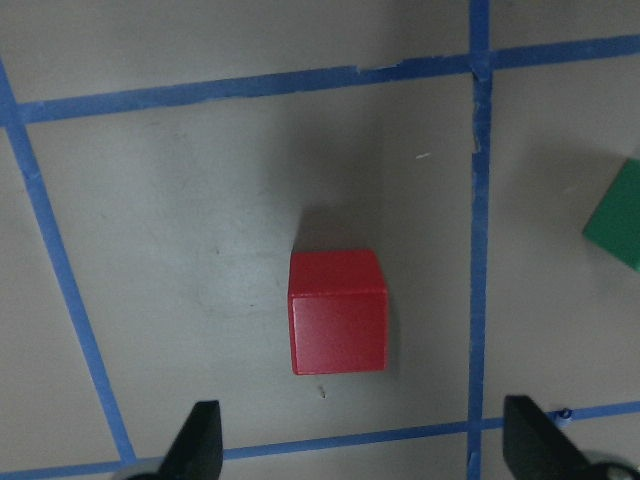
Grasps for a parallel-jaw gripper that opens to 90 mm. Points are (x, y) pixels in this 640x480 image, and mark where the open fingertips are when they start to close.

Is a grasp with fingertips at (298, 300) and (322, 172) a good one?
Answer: No

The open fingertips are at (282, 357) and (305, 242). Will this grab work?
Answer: Yes

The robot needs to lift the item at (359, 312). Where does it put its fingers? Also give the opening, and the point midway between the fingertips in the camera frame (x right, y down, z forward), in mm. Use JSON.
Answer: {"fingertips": [[269, 306], [398, 301]], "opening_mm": 70, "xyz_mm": [6, 34, 251]}

